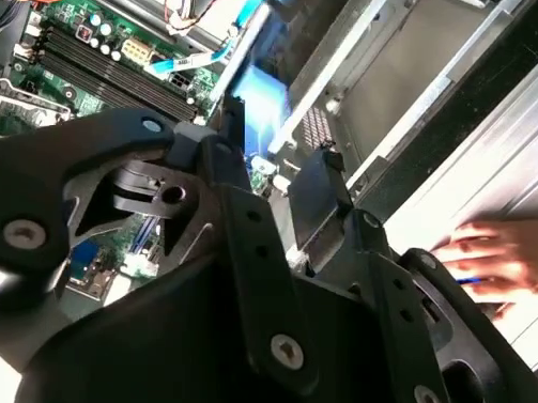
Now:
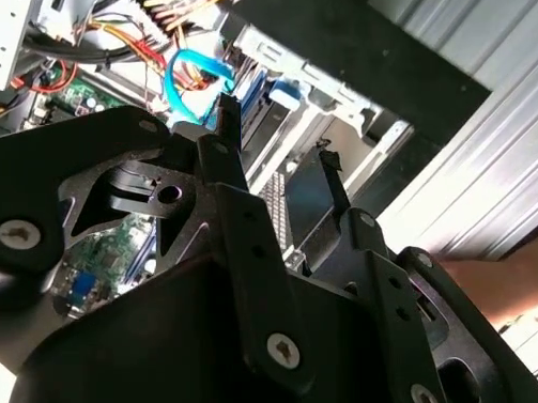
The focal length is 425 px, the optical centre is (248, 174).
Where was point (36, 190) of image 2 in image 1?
on the gripper
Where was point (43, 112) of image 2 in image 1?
[37, 31]
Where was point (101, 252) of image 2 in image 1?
hidden
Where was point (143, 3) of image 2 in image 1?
out of view
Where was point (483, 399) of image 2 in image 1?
on the gripper
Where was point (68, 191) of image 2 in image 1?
on the gripper
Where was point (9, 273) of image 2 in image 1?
on the gripper
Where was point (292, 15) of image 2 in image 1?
out of view
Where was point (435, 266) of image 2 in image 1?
on the gripper
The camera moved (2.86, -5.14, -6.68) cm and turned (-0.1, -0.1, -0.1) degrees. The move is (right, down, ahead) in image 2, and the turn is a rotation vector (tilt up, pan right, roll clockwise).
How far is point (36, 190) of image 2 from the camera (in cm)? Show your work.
Same point in image 1: it moves with the camera, so can't triangulate
Estimated depth ≈ 7.3 cm
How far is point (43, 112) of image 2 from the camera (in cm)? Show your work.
Same point in image 1: (37, 31)
Lens distortion: small
With the camera's turn undone = (37, 31) rotated by (0.1, 0.1, 0.1) degrees = (38, 30)
Parallax in y = 30 − 112 = -82 px
Pixels from centre = 30 − 174 = -144 px
Depth = (focal length × move down − pixels from centre × move ahead) ÷ parallax = (425 × (-5.14) − (-144) × (-6.68)) ÷ (-82) = (-2184.5 − 961.92) ÷ (-82) = -3146.42 ÷ (-82) = 38.4 cm
